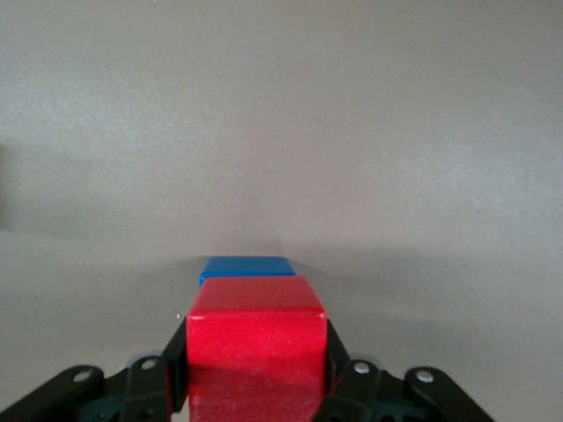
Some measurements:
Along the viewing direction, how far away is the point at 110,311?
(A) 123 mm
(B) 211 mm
B
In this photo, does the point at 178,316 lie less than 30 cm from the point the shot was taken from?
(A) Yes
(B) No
A
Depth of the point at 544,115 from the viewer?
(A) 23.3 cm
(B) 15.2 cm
A
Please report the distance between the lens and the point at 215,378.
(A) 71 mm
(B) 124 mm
B
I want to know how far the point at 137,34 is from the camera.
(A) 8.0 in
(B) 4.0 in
A
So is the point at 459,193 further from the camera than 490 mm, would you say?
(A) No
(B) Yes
A
